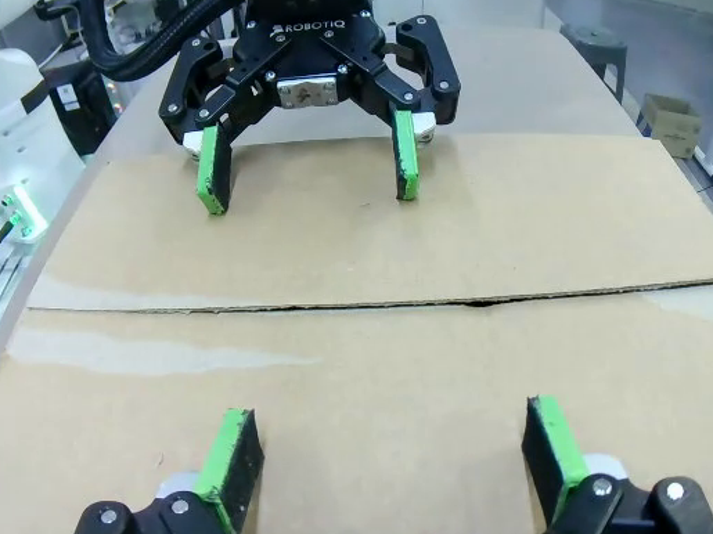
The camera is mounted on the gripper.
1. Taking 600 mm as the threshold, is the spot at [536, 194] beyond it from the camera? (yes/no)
no
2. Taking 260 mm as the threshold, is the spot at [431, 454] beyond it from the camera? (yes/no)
no
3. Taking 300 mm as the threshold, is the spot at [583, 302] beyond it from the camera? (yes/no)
no
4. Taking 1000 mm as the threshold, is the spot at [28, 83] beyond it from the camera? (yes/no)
no
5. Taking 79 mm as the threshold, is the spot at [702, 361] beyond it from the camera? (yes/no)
yes
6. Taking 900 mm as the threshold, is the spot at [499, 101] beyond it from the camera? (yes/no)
no
